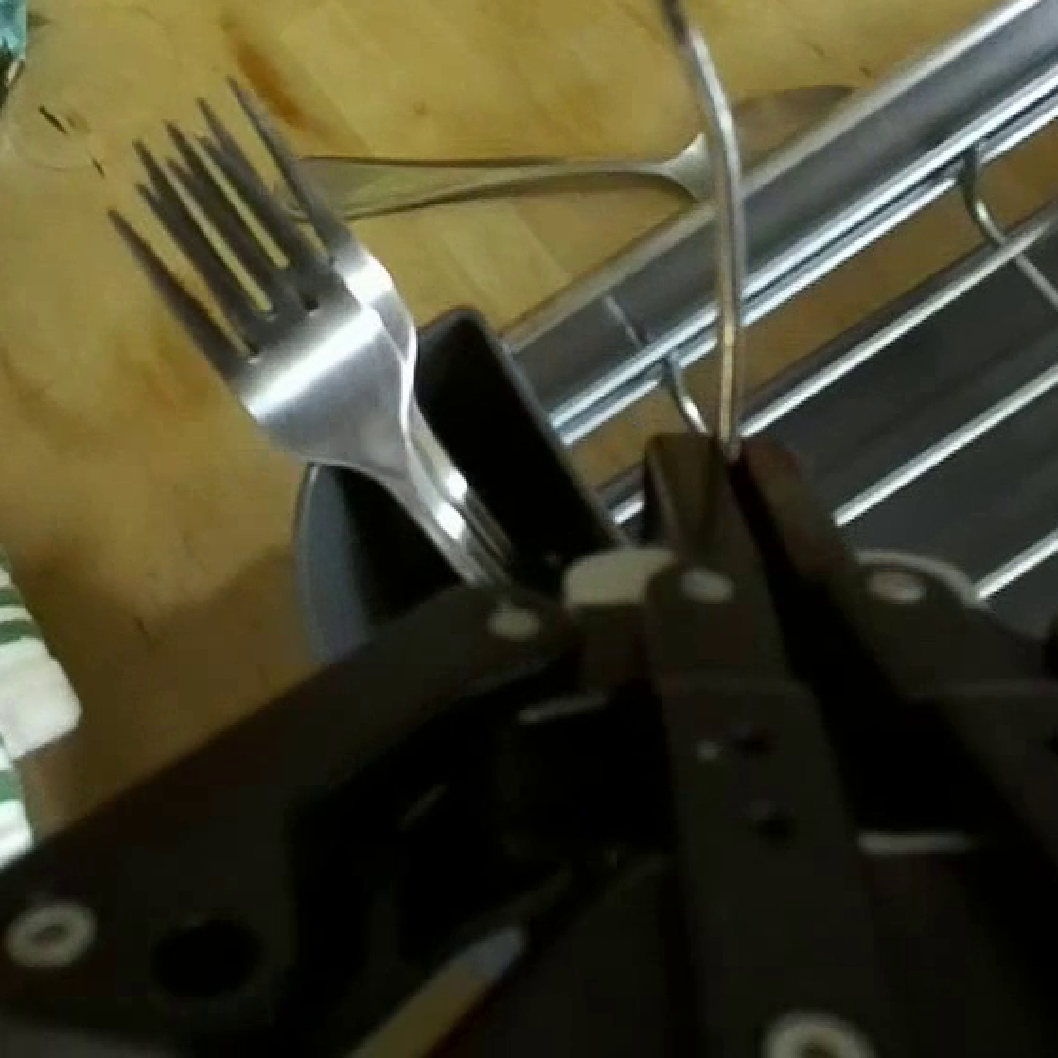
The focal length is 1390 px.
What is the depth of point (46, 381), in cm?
45.6
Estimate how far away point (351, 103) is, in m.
0.464
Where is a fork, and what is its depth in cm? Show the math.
Pixel: (311, 341)
Endpoints: (252, 415), (401, 301)
Size in the image = sqrt((401 - 252)^2 + (415 - 301)^2) = 188 px
Actual size ≈ 3.1 cm
Distance = focal length * actual size / size in the image = 1390 * 3.1 / 188 = 22.9 cm
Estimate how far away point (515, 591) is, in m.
0.125
